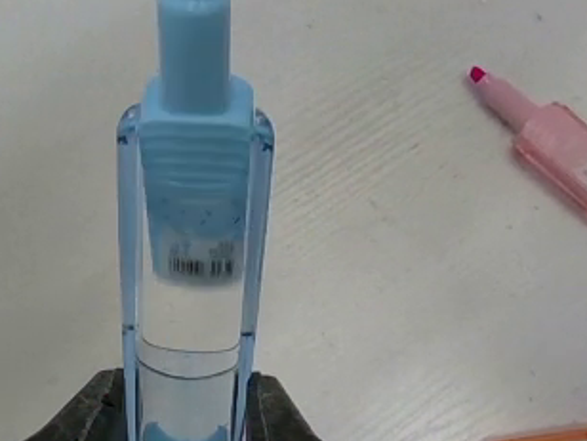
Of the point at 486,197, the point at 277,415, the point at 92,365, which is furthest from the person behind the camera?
the point at 486,197

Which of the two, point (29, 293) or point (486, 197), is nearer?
point (29, 293)

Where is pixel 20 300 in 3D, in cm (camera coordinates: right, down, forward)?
(-11.6, 3.3, 30.6)

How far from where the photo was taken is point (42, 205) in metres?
0.313

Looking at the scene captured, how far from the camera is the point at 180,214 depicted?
127mm

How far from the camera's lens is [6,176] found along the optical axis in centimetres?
31.4

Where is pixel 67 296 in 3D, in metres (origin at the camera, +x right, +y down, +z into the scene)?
(-0.095, 0.032, 0.308)

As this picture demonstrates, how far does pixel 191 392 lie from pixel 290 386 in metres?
0.178

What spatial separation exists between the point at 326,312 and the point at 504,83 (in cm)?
12.0

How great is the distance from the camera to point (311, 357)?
312 millimetres

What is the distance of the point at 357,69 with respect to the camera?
0.333 metres

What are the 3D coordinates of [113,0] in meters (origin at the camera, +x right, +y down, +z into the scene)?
(-0.078, -0.094, 0.329)

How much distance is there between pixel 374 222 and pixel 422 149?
0.121 feet

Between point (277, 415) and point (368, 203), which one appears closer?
point (277, 415)

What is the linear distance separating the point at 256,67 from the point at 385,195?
7.8cm

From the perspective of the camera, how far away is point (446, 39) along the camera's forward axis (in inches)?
13.29

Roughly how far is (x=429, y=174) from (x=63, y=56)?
165 millimetres

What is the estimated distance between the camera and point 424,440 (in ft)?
1.020

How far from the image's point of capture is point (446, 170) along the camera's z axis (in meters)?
0.329

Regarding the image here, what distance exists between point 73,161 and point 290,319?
114 mm

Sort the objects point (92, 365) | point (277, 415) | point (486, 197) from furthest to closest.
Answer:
point (486, 197)
point (92, 365)
point (277, 415)

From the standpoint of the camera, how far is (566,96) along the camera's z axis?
0.338 meters
